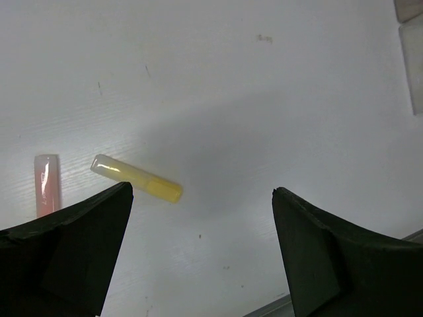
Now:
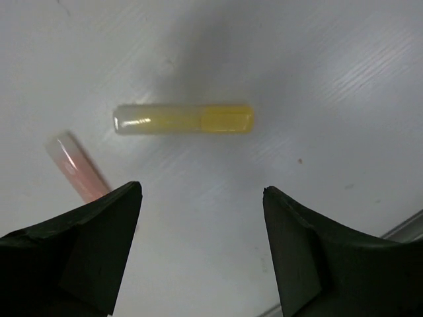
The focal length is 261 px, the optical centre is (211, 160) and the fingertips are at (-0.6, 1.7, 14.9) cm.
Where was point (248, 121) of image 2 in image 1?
[176, 197]
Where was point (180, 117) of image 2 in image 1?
[137, 175]
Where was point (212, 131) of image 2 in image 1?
[153, 192]
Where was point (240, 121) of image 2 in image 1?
[171, 194]
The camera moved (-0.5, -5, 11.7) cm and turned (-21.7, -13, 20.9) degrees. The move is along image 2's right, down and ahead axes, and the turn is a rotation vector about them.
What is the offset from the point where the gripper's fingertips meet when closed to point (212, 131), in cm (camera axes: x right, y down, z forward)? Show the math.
In image 1: (153, 192)
Lens distortion: small
Without the rotation = (153, 192) rotated by (21.7, 13, -20.9) degrees = (209, 102)
Disparity in y = 102 - 131 = -29 px
Pixels from centre = 102 - 160 = -58 px
Depth = (focal length * move down - pixels from centre * move ahead) / disparity = (261 * (-5) - (-58) * 11.7) / (-29) = (-1305 - (-678.6)) / (-29) = -626.4 / (-29) = 21.6 cm
Right of the camera = (x - centre x) * depth / focal length = (212 - 211) * 21.6 / 261 = 0.1 cm
Down from the camera = (y - centre y) * depth / focal length = (131 - 160) * 21.6 / 261 = -2.4 cm
From the fingertips = (right, down, depth) - fingertips = (0.1, -2.4, 21.6) - (-0.6, 1.7, 14.9) = (0.7, -4.1, 6.7) cm
Is that point where the fingertips would close? no
